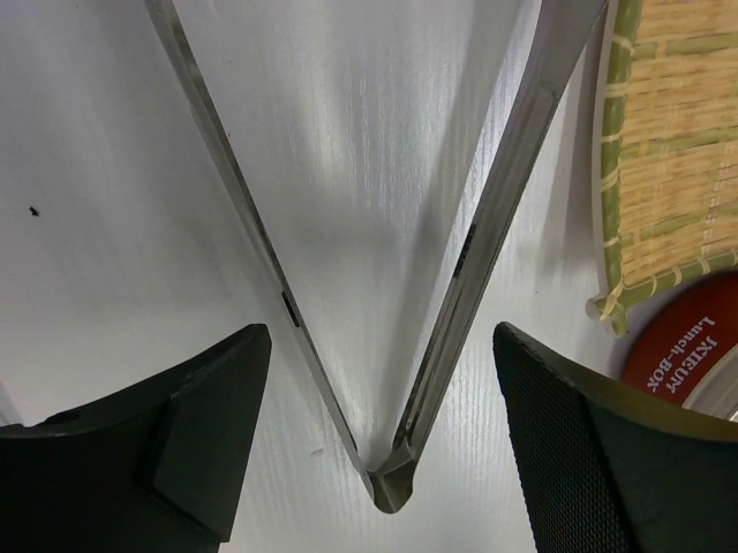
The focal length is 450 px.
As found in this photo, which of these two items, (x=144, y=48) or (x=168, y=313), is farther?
(x=168, y=313)

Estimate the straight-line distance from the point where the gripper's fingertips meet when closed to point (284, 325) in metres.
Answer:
0.04

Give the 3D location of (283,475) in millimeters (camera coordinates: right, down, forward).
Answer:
(-43, 92, 209)

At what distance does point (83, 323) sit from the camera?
0.15 m

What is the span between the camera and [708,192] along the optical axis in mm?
189

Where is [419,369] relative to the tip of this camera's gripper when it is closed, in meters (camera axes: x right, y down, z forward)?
(0.019, 0.022, 0.052)

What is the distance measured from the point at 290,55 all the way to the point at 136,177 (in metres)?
0.06

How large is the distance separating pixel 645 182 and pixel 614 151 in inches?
1.02

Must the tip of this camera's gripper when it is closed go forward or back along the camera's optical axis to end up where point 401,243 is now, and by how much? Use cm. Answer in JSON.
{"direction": "forward", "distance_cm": 2.0}

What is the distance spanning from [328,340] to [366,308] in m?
0.02

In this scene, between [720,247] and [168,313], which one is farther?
[720,247]

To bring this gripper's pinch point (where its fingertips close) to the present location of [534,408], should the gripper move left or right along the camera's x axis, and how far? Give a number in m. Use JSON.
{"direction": "right", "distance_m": 0.038}

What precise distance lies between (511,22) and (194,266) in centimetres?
13.0

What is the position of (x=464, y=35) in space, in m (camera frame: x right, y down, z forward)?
(0.028, -0.076, 0.140)

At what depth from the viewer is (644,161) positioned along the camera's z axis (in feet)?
0.56

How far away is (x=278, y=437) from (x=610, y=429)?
15.5 centimetres

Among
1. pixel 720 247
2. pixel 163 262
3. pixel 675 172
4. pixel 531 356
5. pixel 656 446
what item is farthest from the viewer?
pixel 720 247

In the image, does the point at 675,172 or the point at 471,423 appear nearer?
the point at 675,172

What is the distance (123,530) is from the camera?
0.235 feet

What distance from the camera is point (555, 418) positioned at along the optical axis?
0.10 m

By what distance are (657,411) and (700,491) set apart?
0.03 meters

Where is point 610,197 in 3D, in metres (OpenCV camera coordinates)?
(0.087, -0.029, 0.164)

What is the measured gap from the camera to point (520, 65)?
0.489 ft

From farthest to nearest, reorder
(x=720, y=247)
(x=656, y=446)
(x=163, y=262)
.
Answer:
(x=720, y=247)
(x=163, y=262)
(x=656, y=446)

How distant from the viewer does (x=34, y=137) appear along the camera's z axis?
0.401 ft

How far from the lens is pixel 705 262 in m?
0.20

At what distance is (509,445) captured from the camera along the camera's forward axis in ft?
0.81
